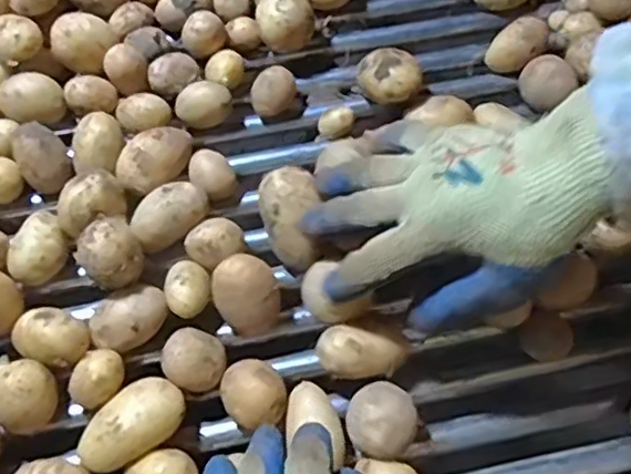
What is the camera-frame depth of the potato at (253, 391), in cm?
44.1
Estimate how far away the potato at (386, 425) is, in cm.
43.3
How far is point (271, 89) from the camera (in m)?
0.528
